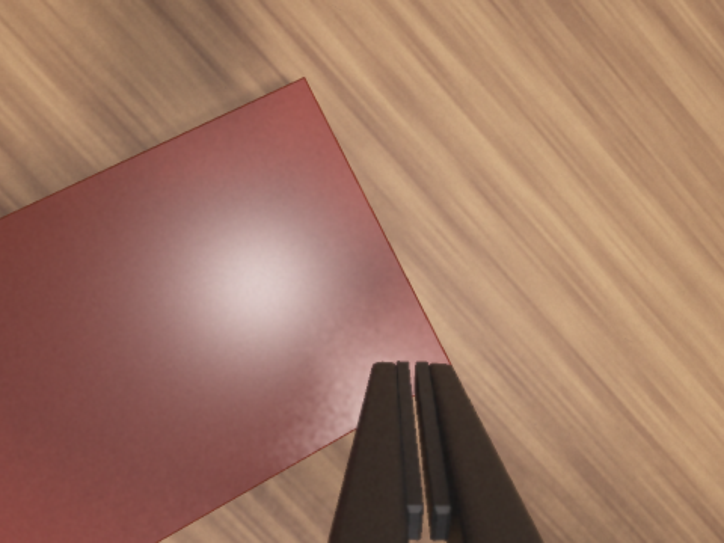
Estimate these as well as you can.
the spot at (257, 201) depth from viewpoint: 6.3 inches
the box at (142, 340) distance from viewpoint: 6.1 inches
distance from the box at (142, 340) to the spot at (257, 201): 2.0 inches
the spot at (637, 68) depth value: 8.2 inches
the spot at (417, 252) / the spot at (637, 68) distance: 4.3 inches
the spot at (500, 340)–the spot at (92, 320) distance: 5.2 inches
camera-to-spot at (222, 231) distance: 6.2 inches
